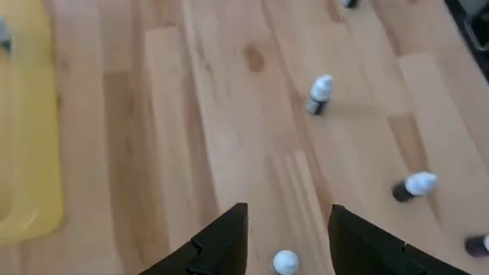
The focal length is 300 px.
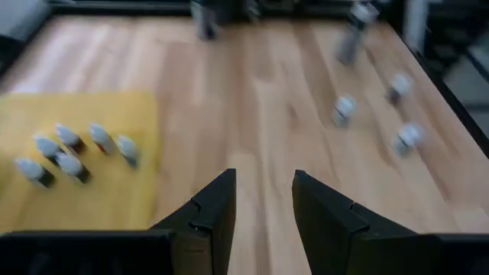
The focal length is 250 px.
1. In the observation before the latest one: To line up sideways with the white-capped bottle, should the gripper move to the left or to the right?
right
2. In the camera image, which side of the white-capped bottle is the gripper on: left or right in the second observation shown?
right
